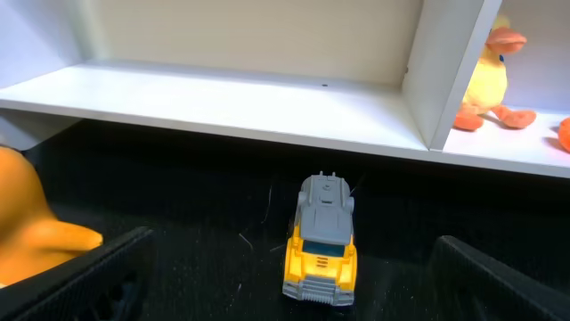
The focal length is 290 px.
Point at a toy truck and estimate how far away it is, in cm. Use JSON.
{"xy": [319, 277], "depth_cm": 21.4}
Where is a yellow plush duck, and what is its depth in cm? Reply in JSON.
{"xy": [485, 92], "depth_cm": 32.2}
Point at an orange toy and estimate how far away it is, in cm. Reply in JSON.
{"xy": [42, 241], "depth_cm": 19.5}
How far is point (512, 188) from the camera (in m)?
0.377
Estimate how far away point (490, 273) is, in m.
0.071
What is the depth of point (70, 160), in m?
0.404
